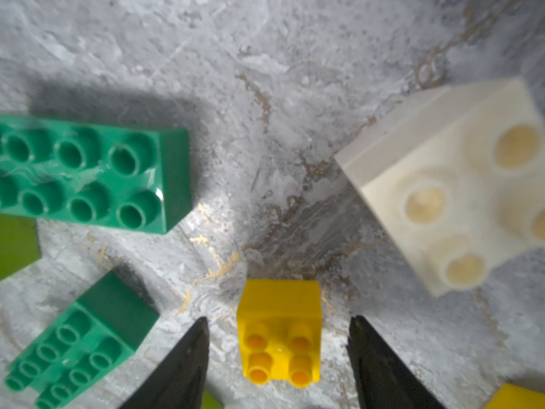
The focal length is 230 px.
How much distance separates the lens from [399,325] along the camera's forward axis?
103 millimetres

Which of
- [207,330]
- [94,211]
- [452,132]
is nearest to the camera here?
[452,132]

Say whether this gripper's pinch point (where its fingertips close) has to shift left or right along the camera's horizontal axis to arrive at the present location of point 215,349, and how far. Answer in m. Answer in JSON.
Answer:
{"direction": "left", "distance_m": 0.034}

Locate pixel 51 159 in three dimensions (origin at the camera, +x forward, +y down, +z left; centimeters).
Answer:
(7.3, -1.3, 6.8)

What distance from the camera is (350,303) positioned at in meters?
0.102

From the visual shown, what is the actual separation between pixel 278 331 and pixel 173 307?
56 millimetres

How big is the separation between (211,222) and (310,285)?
4.8 cm

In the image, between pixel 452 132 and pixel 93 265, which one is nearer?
pixel 452 132

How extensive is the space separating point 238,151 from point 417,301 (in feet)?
0.315

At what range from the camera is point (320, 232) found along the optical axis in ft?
0.303

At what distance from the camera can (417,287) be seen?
0.095 meters

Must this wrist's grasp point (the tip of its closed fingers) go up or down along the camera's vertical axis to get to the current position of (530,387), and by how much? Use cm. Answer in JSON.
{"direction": "down", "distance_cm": 3.2}

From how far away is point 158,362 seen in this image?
0.420 ft

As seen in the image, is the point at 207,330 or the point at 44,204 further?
the point at 207,330

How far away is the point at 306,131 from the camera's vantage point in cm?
8.0

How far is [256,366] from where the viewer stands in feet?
0.292

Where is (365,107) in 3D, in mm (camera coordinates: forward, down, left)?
(75, -31, -31)

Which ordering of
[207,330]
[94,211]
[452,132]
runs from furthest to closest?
[207,330], [94,211], [452,132]

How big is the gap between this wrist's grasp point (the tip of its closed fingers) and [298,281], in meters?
0.019

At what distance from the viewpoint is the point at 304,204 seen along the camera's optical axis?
89 mm

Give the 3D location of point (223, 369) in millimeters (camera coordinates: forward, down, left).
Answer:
(124, 82, 26)

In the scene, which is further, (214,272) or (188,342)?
(214,272)

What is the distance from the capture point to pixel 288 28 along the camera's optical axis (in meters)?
0.070

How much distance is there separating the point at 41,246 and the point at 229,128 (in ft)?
0.343

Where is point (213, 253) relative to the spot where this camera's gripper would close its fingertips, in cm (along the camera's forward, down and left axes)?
(0.5, -2.9, 3.0)

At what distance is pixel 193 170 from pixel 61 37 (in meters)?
0.058

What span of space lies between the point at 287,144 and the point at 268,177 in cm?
1.4
